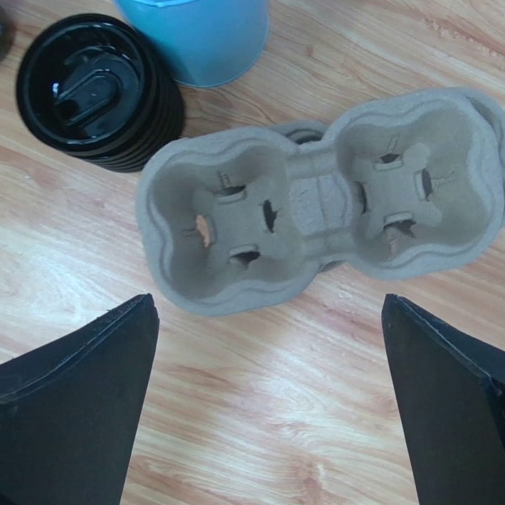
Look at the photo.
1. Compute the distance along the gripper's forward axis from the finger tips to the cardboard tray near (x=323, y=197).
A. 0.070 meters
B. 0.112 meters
B
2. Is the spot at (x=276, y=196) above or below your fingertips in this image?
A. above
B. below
A
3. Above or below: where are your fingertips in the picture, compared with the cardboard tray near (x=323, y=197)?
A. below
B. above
A
